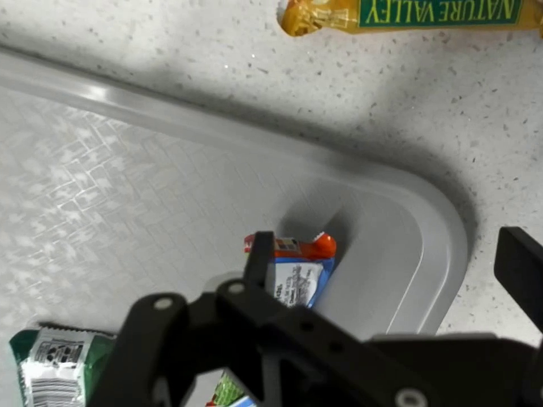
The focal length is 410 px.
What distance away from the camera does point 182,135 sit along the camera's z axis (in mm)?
209

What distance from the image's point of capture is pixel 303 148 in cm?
19.4

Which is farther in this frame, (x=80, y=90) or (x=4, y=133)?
(x=4, y=133)

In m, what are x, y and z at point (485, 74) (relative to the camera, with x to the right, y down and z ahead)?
(0.104, -0.063, 0.192)

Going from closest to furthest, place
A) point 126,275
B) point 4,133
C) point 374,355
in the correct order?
point 374,355
point 4,133
point 126,275

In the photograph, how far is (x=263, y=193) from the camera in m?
0.221

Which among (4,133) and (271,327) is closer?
(271,327)

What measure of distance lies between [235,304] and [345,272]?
0.469 feet

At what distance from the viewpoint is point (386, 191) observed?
0.705 ft

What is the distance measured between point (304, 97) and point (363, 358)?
0.148 metres

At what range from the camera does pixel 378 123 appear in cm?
20.4

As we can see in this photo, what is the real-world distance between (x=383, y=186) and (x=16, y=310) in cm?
22.3

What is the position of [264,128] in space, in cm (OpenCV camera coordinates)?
(-0.3, -3.5, 19.2)

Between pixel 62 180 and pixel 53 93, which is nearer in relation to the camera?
pixel 53 93

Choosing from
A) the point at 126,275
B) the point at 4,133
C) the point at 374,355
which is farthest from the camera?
the point at 126,275

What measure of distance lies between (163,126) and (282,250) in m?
0.084

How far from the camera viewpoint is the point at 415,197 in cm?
20.4

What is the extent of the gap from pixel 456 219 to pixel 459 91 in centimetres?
6.4

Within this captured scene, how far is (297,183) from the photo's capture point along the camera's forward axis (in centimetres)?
21.8

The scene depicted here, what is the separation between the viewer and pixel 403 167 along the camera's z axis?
0.699 ft

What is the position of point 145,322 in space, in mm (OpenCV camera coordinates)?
(-30, 28, 102)

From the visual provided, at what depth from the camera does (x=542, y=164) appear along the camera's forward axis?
0.208 meters

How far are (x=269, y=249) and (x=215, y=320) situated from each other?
36 millimetres
